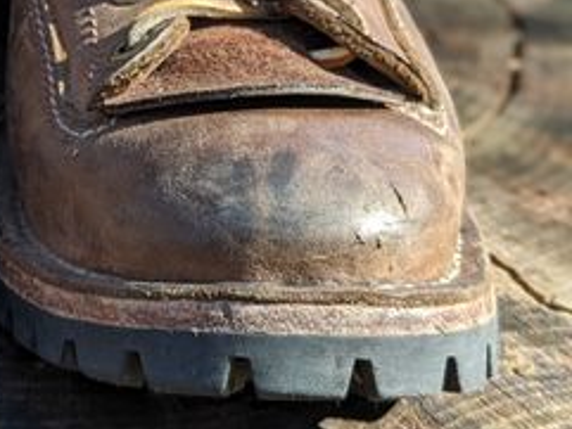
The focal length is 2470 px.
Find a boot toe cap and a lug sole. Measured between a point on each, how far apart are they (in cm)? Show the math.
Boot toe cap: at (257, 197), depth ~ 55.7 cm
Lug sole: at (243, 330), depth ~ 54.4 cm
Offset in the image plane ~ 2.8 cm
Depth offset = 55.7 - 54.4 = 1.3 cm
Straight-line distance = sqrt(offset in the image plane**2 + depth offset**2) = sqrt(2.8**2 + 1.3**2) = 3.1 cm
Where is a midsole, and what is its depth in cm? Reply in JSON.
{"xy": [231, 299], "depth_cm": 54.9}
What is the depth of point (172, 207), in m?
0.562
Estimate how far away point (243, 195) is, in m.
0.558
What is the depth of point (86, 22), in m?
0.616
